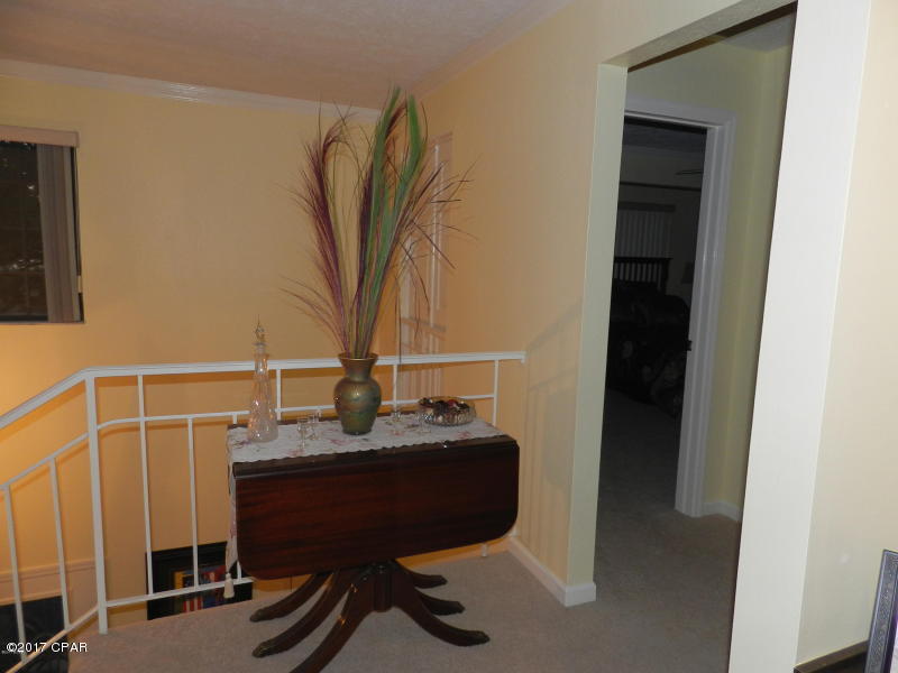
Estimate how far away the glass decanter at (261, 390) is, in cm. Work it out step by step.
Opposite edges: (260, 324), (260, 442)
Real size ~ 39.1 cm
Apparent size = 442 - 324 = 118 px
Focal length ~ 600 px
Depth = focal length * real size / apparent size = 600 * 39.1 / 118 = 198.8 cm
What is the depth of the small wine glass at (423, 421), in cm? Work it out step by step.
Opposite edges: (419, 409), (426, 436)
Real size ~ 10.1 cm
Apparent size = sqrt((426 - 419)**2 + (436 - 409)**2) = 28 px
Depth = focal length * real size / apparent size = 600 * 10.1 / 28 = 216.4 cm
